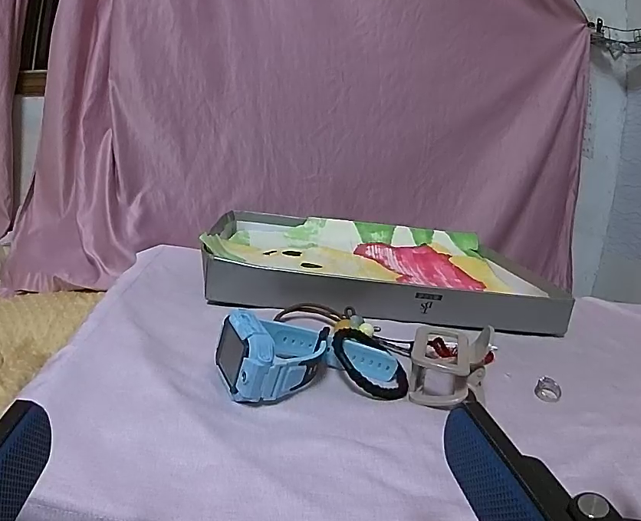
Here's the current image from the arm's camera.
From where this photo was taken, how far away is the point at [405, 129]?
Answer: About 123.1 cm from the camera.
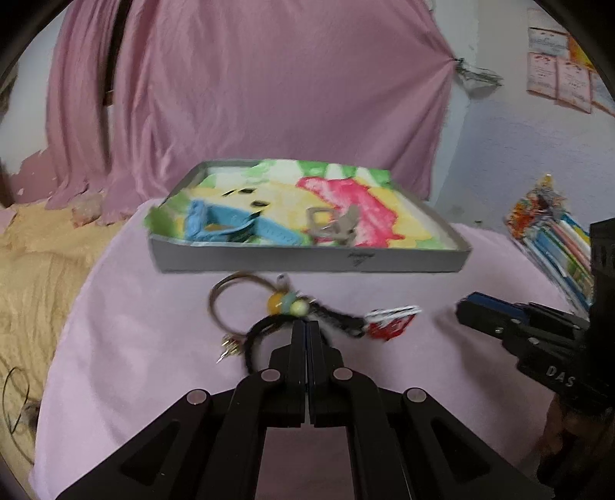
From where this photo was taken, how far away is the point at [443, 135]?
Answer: About 103.3 cm from the camera.
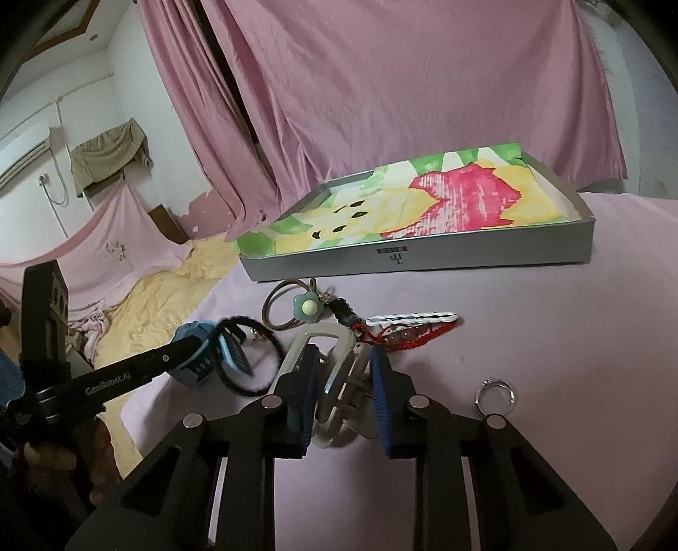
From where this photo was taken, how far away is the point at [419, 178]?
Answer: About 35.4 cm from the camera.
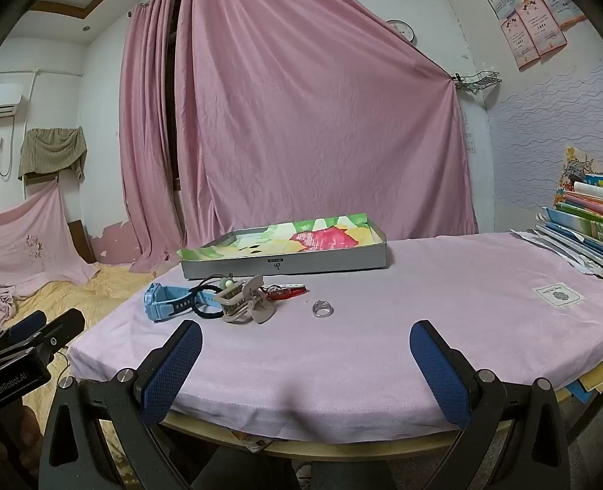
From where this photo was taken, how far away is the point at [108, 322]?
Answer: About 26.4 cm from the camera.
